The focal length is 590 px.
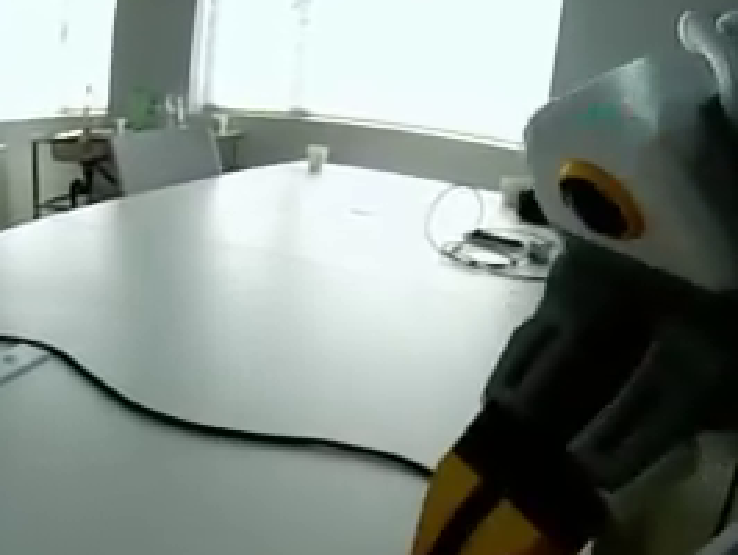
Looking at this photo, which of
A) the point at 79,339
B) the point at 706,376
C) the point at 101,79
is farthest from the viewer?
the point at 101,79

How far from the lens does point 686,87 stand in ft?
0.432

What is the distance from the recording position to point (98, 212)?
1.243 meters

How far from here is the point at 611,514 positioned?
0.488ft

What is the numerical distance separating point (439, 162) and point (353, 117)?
1.590 ft

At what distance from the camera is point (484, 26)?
243.7 centimetres

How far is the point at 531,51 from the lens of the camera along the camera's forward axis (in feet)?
7.809

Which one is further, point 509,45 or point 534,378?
point 509,45

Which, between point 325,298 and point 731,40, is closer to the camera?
point 731,40

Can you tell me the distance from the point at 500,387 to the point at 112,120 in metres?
3.627

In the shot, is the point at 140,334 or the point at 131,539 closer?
the point at 131,539

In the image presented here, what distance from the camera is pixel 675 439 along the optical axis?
147 mm

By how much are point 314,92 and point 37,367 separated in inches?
98.96

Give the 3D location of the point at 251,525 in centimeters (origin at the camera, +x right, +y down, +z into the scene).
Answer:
(-8.3, 16.7, 37.1)

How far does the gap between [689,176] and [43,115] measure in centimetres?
440.9

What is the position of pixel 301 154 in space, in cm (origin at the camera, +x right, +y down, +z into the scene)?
(-33.8, -62.7, 289.7)

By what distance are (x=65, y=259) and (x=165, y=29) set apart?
8.638 feet

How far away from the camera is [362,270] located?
3.103 feet

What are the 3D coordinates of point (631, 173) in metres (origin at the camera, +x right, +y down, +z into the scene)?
(0.064, -0.029, 0.136)

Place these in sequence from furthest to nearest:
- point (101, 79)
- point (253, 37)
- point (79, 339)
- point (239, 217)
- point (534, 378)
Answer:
point (101, 79)
point (253, 37)
point (239, 217)
point (79, 339)
point (534, 378)

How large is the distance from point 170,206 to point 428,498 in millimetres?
1252

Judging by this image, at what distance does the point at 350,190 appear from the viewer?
64.73 inches

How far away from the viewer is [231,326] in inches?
27.07
